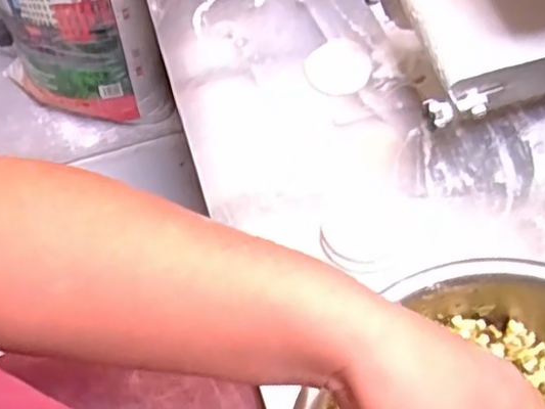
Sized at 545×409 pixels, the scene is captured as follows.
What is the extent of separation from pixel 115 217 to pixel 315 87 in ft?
1.437

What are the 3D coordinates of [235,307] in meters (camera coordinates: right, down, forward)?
(-0.016, 0.046, 0.290)

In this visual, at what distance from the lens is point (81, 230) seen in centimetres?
30.2

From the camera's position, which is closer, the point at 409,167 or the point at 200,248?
the point at 200,248

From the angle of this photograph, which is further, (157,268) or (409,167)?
(409,167)

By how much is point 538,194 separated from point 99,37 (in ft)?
3.404

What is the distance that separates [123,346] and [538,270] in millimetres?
328

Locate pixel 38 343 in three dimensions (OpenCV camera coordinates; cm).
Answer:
(-11.4, 6.8, 32.0)

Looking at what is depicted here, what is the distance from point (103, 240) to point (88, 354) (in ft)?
0.211

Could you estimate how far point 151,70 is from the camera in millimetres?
1503

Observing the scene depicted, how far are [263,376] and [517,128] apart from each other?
47.9 cm

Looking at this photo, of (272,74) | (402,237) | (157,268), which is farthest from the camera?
(272,74)

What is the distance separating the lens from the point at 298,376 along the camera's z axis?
1.001 ft

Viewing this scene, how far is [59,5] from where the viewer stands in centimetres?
133.0

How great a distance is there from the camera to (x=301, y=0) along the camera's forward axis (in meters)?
0.765

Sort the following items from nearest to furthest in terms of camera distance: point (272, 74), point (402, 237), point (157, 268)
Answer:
1. point (157, 268)
2. point (402, 237)
3. point (272, 74)

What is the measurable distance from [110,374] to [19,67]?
132.8 centimetres

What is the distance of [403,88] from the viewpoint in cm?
71.0

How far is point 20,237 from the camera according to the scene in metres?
0.299

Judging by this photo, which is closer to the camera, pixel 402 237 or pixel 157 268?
pixel 157 268

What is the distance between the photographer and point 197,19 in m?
0.757

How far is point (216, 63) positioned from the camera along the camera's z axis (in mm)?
725

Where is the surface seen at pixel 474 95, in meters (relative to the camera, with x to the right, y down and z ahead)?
(0.183, -0.098, 0.580)
